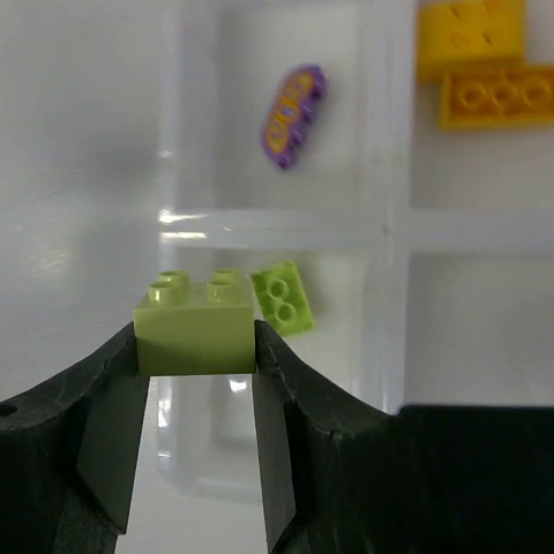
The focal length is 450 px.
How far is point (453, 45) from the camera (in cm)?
24.2
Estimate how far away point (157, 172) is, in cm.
33.0
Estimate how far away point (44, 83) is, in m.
0.349
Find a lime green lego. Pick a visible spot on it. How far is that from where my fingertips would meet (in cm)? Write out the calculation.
Where the fingertips would meet: at (200, 330), depth ≈ 14.9 cm
Lime green lego: at (194, 323), depth ≈ 12.6 cm
Ahead = object depth - fingertip depth = 12.6 - 14.9 = -2.3 cm
Right of the fingertips ≈ -0.1 cm
Down from the fingertips ≈ -0.5 cm
Distance = √(ahead² + right² + down²) = √((-2.3)² + (-0.1)² + (-0.5)²) = 2.4 cm
